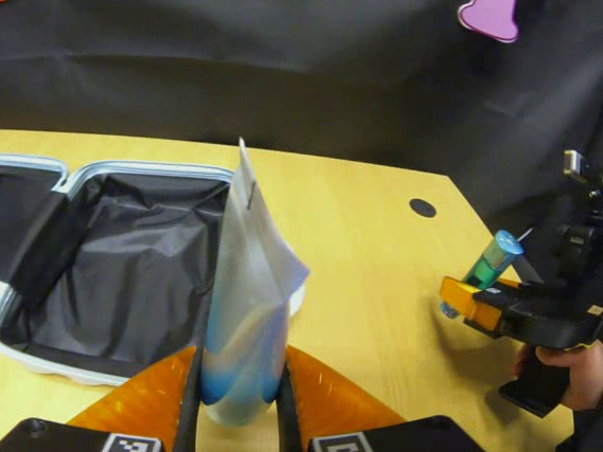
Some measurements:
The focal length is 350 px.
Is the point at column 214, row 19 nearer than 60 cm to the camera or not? yes
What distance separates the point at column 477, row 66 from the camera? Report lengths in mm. 515
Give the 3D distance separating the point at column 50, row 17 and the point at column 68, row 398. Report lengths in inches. 25.5
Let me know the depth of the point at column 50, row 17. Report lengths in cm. 34.6
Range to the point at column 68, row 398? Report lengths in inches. 7.9
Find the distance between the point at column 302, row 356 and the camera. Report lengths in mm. 133
